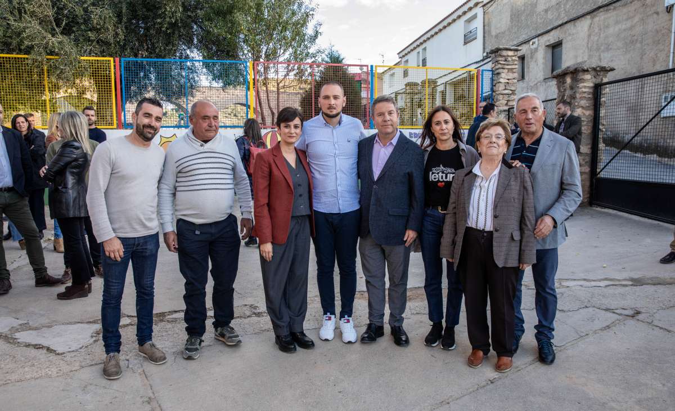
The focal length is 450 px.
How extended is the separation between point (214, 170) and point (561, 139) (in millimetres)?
2540

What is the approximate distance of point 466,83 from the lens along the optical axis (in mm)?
14289

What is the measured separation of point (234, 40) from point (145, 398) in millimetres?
15051

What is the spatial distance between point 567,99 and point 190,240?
8.81m

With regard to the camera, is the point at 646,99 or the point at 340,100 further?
the point at 646,99

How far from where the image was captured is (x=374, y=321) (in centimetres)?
371

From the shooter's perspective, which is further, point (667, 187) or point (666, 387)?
point (667, 187)

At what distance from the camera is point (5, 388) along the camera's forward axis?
9.45ft

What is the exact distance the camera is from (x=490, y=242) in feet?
10.2

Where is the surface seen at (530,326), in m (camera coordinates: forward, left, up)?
(3.85, -1.64, -1.03)

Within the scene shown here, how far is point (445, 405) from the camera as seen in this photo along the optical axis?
8.91 feet

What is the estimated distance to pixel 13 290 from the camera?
4.88 metres

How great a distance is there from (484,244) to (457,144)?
34.3 inches

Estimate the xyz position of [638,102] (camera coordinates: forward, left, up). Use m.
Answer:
(11.24, -7.48, 2.55)

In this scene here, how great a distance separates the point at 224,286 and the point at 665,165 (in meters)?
8.85

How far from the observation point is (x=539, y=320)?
132 inches

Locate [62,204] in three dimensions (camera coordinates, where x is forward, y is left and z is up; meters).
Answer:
(4.55, 2.77, 0.01)

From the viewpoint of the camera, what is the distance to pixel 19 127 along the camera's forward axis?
683cm

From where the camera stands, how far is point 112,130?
38.7 ft

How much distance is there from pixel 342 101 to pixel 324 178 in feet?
2.13

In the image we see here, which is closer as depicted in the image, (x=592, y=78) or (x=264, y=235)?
(x=264, y=235)

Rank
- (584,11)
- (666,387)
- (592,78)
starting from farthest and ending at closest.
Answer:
(584,11), (592,78), (666,387)

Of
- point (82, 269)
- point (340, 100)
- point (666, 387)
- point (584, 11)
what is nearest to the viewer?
point (666, 387)
